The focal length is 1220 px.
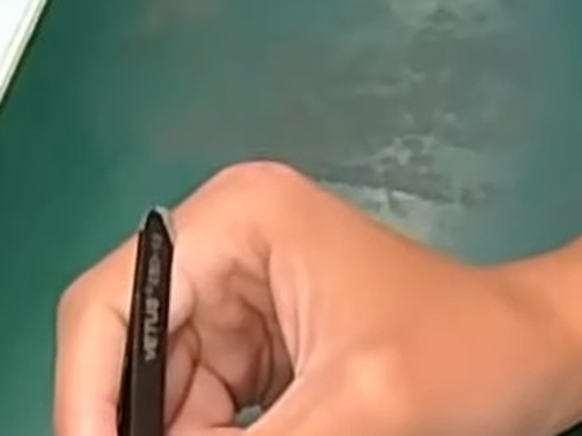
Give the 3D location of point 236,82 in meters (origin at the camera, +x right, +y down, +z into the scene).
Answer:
(-0.020, -0.048, 0.445)

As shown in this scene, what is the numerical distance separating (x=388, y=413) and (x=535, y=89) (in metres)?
0.218

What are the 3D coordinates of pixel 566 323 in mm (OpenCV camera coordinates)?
(63, 25, 292)

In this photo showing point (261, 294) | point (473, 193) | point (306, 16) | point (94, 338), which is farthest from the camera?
point (306, 16)

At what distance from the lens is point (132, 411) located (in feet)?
0.835

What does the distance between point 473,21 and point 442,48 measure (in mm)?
18

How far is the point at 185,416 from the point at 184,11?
0.727 feet

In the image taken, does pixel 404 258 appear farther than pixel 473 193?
No

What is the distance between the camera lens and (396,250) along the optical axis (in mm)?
285

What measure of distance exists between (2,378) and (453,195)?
0.159m

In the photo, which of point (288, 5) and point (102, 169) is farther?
point (288, 5)

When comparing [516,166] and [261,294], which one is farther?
[516,166]

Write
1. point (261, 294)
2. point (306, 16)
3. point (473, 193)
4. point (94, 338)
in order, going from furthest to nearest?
point (306, 16)
point (473, 193)
point (261, 294)
point (94, 338)

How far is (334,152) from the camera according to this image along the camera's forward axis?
422 millimetres

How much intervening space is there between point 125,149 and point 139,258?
0.169m

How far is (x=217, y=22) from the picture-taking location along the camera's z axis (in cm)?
46.6

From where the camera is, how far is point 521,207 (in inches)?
16.25

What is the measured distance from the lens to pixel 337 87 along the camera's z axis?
44.0cm

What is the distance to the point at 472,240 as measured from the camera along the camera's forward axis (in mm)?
410

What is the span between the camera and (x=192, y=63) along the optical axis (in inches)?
17.81

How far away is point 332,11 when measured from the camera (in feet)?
1.523

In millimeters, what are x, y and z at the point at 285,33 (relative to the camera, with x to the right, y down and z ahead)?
(-3, -68, 460)
